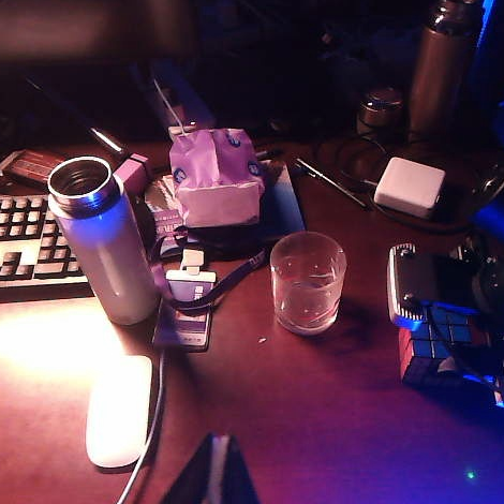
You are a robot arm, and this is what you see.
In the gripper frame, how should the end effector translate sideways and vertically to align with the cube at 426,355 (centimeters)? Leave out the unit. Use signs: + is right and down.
(15.5, 22.8)
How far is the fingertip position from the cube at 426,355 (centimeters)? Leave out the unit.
39.7
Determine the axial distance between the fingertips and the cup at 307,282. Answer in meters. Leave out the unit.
0.384
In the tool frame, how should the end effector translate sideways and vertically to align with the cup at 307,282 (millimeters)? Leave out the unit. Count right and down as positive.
(50, 213)
